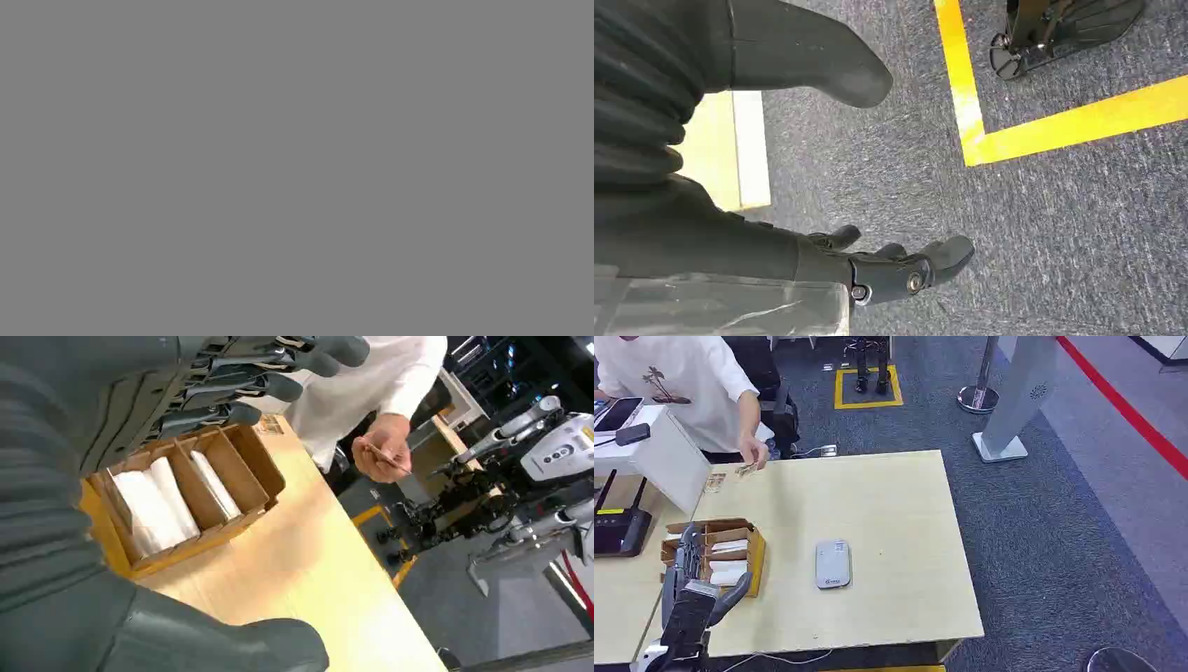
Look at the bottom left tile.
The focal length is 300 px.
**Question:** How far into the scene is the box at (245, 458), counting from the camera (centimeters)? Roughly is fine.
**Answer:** ~33 centimeters

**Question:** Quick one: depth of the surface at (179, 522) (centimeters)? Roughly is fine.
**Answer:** ~29 centimeters

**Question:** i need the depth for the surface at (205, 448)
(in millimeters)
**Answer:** ~330 millimeters

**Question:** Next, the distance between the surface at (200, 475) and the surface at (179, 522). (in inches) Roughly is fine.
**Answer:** ~2 inches

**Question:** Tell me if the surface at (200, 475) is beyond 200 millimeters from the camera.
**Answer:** yep

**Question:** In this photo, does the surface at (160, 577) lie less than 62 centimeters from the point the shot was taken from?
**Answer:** yep

